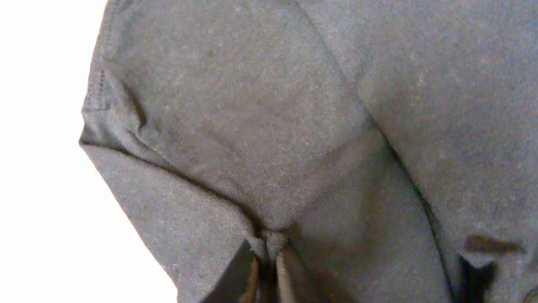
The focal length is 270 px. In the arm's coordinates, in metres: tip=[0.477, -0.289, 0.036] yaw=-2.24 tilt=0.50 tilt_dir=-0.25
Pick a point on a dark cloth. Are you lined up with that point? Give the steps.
Dark cloth: pixel (313, 125)
Going straight down, the gripper lands at: (280, 229)
Gap right in the image ≈ 0.014 m
Gap up in the image ≈ 0.047 m
Image right, in the arm's axes = (cos(yaw), sin(yaw)) = (cos(-2.24), sin(-2.24)) = (-0.620, -0.784)
Image up, in the arm's axes = (-sin(yaw), cos(yaw)) = (0.784, -0.620)
Move = gap right × image right + gap up × image up = 0.014 × (-0.620, -0.784) + 0.047 × (0.784, -0.620) = (0.028, -0.040) m
New position = tip + move = (0.477, -0.289) + (0.028, -0.040) = (0.505, -0.329) m
Distance to move = √(0.028² + (-0.040)²) = 0.049 m
Lined up (within 0.02 m)? 0.049 ≥ 0.02, so no
